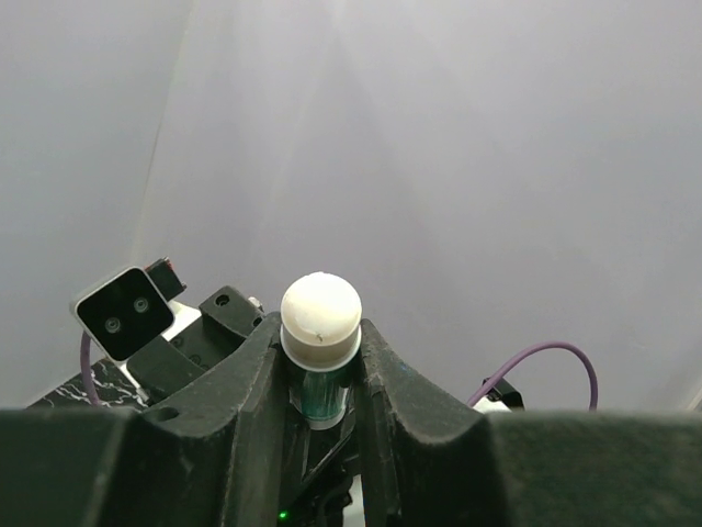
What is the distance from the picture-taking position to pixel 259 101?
778 mm

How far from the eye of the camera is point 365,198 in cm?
78.9

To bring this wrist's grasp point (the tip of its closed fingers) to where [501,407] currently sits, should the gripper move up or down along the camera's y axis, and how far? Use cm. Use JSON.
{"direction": "down", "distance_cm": 11.0}

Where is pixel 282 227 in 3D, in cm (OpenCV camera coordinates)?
(-12.2, -6.3, 83.5)

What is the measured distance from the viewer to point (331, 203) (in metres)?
0.80

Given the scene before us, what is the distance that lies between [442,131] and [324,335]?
683mm

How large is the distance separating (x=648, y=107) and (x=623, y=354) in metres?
0.39

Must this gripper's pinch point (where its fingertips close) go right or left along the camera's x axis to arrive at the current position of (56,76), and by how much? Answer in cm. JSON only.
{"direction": "left", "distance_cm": 36.5}

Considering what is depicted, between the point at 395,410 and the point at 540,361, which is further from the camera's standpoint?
the point at 540,361

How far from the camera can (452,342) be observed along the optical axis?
84.0 cm

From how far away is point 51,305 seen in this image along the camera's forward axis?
2.354 feet

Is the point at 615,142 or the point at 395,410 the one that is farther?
the point at 615,142

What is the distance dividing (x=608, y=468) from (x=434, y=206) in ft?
2.48

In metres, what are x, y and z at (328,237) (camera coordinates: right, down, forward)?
(-0.040, -0.045, 0.824)

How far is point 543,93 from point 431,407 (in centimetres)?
72.4

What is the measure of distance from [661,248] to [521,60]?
0.36 metres

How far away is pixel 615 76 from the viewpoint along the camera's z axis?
26.67 inches

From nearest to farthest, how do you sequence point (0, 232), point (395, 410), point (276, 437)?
point (395, 410)
point (276, 437)
point (0, 232)

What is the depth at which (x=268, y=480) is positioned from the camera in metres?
0.10

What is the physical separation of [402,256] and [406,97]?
25.5cm

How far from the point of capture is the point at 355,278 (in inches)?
32.92

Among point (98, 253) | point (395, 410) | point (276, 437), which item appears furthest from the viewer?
point (98, 253)

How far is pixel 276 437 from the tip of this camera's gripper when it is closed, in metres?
0.04

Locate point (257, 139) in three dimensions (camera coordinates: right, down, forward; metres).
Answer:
(-0.159, -0.209, 0.797)

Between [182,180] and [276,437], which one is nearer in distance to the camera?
[276,437]

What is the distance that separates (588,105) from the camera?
0.69 metres

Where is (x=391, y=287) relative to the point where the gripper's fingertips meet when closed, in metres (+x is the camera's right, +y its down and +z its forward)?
(0.078, 0.022, 0.681)
